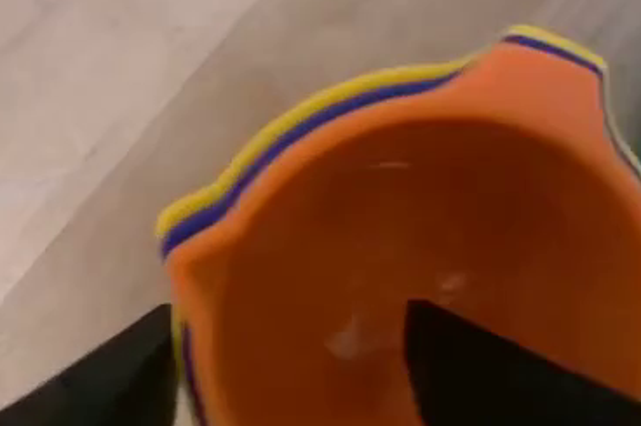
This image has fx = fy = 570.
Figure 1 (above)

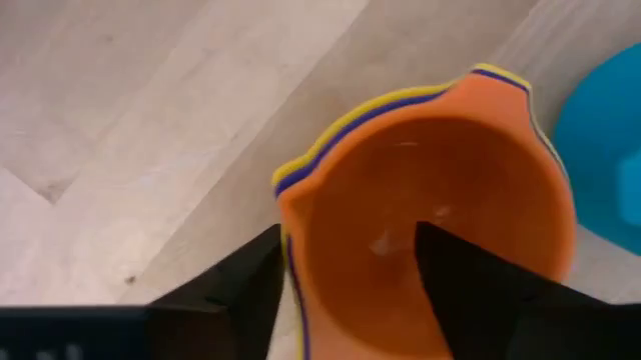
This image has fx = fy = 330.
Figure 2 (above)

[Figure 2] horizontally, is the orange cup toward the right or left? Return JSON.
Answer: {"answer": "right"}
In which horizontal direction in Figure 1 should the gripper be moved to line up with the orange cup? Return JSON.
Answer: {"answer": "right"}
